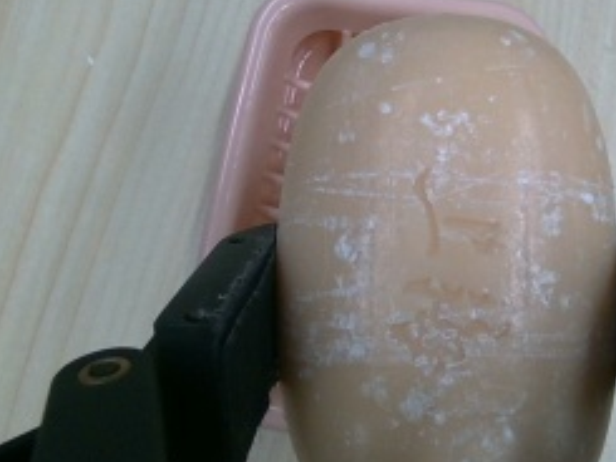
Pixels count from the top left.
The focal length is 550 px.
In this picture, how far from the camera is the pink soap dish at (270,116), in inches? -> 6.2 inches.
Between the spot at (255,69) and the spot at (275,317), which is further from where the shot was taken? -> The spot at (255,69).
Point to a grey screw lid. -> Not visible.
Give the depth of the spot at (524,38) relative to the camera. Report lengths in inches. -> 3.2 inches.
